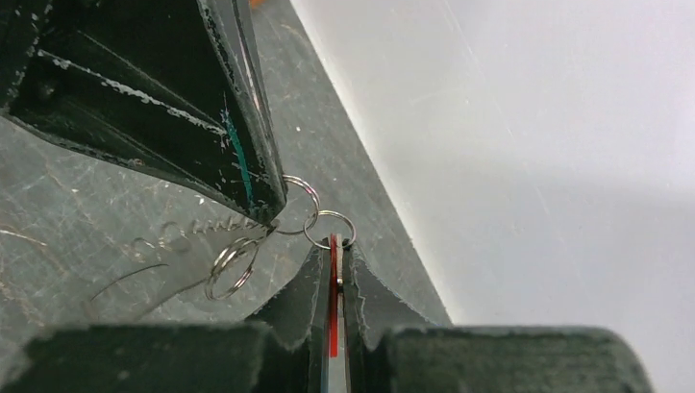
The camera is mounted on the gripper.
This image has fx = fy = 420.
Prompt: Point 568,282 to point 243,66, how far?
(A) 1332 millimeters
(B) 717 millimeters
Response: (B)

Prompt: Depth estimate for point 127,85, please.
(A) 108 millimeters
(B) 164 millimeters
Response: (A)

Prompt: Okay, point 545,35 versus point 258,376: which one's closer to the camera?
(A) point 545,35
(B) point 258,376
Response: (B)

Prompt: Let me know whether point 631,330 is farther from the camera than 500 millimeters.
(A) Yes
(B) No
Response: (A)

Prompt: Estimate how far from the lens point 243,66 is.
(A) 110 millimeters
(B) 197 millimeters
Response: (A)

Prompt: how far away is point 583,300 from the camera in this shot
(A) 317 millimeters
(B) 679 millimeters
Response: (B)

